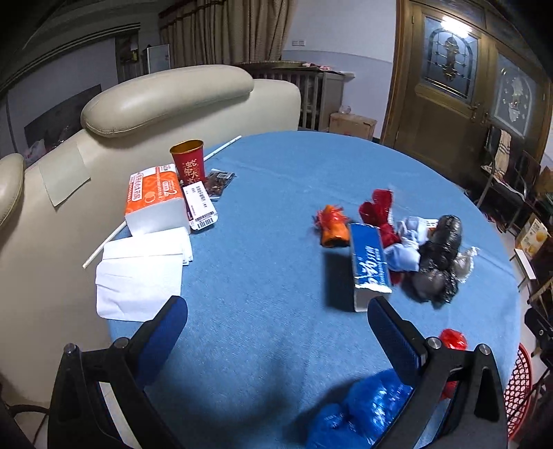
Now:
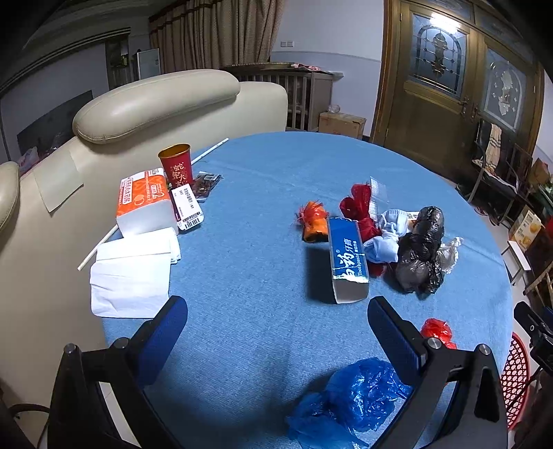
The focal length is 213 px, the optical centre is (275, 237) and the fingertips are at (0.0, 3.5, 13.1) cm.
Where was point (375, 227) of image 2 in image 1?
[393, 233]
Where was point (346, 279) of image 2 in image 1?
[369, 288]
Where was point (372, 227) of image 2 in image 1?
[391, 233]
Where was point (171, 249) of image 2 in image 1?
[183, 250]
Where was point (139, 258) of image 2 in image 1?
[149, 258]
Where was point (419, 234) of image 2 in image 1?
[438, 243]
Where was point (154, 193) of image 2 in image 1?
[166, 190]
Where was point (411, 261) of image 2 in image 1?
[430, 270]
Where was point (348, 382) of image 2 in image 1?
[370, 394]
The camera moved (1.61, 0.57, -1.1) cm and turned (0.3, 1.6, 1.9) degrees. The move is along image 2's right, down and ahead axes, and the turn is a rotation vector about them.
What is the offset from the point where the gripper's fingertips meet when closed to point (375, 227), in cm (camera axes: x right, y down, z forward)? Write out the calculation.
Same point in image 1: (393, 233)
Lens distortion: too large to triangulate
Estimated depth: about 27.5 cm
Right of the camera: about 14.0 cm
Down from the camera: about -1.4 cm
From the fingertips = (right, down, depth) - fingertips = (14.0, -1.4, 27.5) - (0.0, 3.5, 13.1) = (14.0, -4.9, 14.4) cm
If I closed now, would that point be between the fingertips? no
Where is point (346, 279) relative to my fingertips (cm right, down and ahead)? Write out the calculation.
Same point in image 1: (369, 288)
Lens distortion: too large to triangulate
Estimated depth: about 19.7 cm
Right of the camera: about 6.9 cm
Down from the camera: about 4.2 cm
From the fingertips = (right, down, depth) - fingertips = (6.9, 4.2, 19.7) - (0.0, 3.5, 13.1) = (6.9, 0.7, 6.6) cm
If I closed now, would that point be between the fingertips? no
